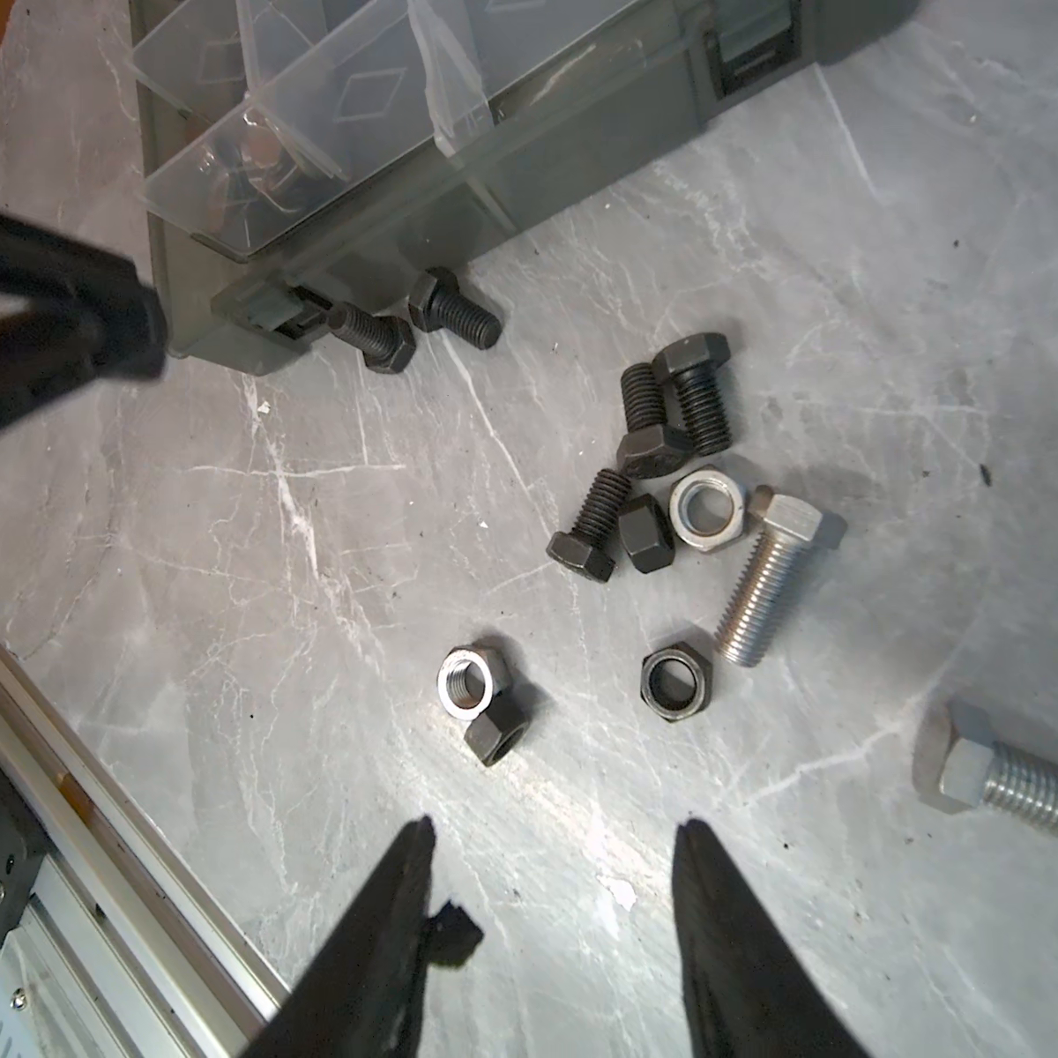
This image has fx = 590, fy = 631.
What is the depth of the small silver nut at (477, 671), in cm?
21.2
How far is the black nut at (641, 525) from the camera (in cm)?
17.5
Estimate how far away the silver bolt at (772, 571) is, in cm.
16.3
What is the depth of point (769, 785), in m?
0.181
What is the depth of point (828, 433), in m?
0.184
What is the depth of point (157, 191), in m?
0.248
